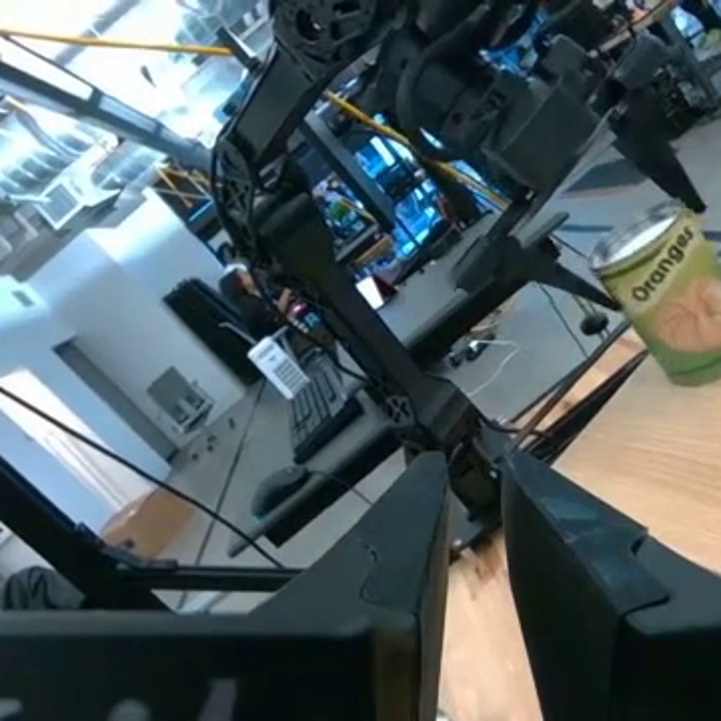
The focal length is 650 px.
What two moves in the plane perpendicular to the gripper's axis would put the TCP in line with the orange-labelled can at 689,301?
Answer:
It's 158 mm right and 49 mm down in the gripper's frame.
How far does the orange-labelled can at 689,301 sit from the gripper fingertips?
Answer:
It's 339 mm.
